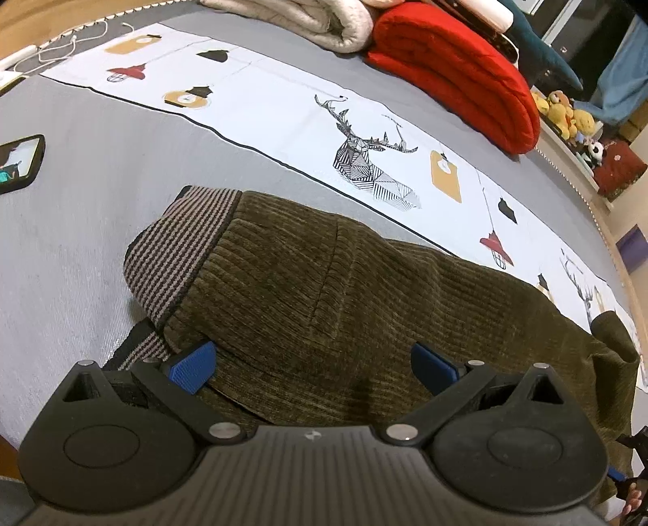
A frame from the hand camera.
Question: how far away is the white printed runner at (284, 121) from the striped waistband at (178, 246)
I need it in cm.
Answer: Estimated: 27.5 centimeters.

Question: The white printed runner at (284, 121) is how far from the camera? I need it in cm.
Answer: About 35.6 centimeters from the camera.

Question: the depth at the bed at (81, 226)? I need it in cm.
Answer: Looks like 18.7 centimeters.

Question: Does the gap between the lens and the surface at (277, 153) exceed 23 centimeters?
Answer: yes

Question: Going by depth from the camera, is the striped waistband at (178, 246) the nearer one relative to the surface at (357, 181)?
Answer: yes

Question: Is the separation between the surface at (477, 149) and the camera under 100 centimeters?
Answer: yes

